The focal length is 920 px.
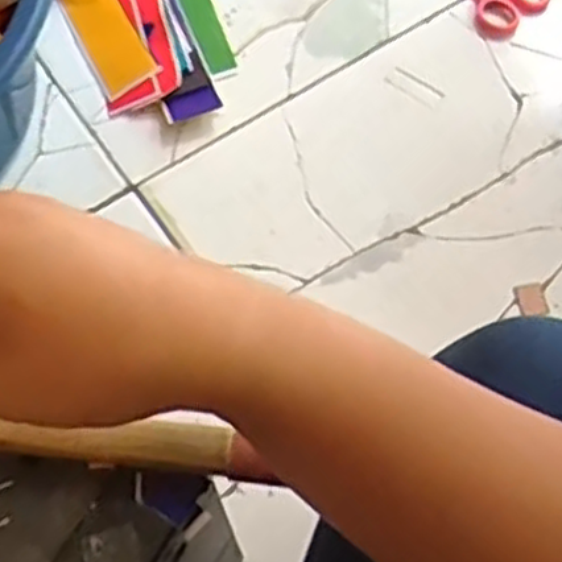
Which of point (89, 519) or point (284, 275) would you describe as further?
point (284, 275)

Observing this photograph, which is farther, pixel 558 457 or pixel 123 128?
pixel 123 128

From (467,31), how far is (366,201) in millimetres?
186

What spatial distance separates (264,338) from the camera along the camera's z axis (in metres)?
0.251

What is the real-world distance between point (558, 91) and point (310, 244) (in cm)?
23.5

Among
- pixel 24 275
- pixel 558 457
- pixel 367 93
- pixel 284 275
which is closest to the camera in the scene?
pixel 24 275

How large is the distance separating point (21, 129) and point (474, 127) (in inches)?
13.35

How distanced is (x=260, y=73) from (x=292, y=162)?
0.284 feet

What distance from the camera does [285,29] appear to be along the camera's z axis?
739mm

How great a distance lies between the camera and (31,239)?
0.253 meters

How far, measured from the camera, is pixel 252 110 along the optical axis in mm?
696

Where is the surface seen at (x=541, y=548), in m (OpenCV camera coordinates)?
(0.079, 0.081, 0.281)

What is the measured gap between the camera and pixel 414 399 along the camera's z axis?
0.273 m

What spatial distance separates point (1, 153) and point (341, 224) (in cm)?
24.9

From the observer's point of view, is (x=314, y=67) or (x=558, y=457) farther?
(x=314, y=67)

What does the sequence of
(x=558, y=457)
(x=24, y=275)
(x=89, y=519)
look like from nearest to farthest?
(x=24, y=275), (x=558, y=457), (x=89, y=519)

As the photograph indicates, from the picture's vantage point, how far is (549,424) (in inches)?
12.24

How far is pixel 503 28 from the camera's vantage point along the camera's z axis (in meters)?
0.732

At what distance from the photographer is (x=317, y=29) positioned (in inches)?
28.87

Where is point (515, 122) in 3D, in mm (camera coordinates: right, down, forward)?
(181, -123, 696)

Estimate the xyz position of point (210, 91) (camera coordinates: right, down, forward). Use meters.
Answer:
(-0.055, -0.146, 0.706)

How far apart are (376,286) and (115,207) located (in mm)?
197

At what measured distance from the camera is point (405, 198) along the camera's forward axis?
0.664 meters
